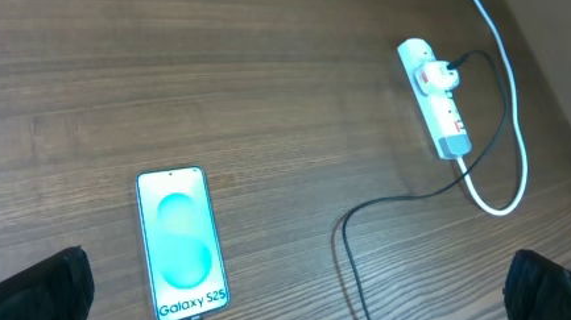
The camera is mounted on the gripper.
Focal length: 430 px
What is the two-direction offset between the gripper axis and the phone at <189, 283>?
11.2 cm left, 25.0 cm down
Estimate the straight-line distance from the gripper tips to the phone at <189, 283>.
35.7 cm
